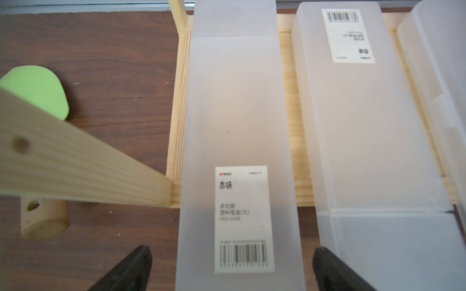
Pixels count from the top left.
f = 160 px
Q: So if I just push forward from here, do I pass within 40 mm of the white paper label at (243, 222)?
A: yep
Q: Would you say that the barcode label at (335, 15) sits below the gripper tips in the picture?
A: nope
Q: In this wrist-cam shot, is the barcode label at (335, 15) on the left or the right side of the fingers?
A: right
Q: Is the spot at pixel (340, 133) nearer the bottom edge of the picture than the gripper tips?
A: nope
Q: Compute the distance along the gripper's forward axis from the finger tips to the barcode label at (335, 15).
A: 11.4 cm
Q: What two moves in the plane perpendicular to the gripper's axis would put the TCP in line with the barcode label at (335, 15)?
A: 8.8 cm to the right; 12.5 cm up
